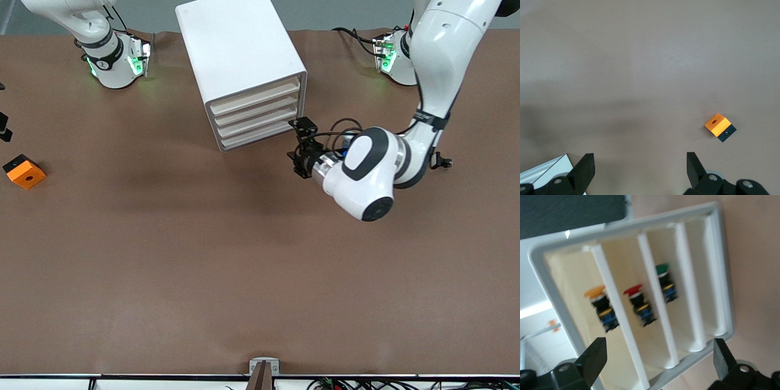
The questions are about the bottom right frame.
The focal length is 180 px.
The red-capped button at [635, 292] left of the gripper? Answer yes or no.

Yes

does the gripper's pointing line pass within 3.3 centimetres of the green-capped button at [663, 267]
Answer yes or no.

No

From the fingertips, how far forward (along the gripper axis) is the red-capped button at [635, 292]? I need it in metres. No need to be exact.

0.19 metres

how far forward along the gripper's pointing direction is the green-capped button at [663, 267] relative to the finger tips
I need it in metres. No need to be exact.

0.22 metres

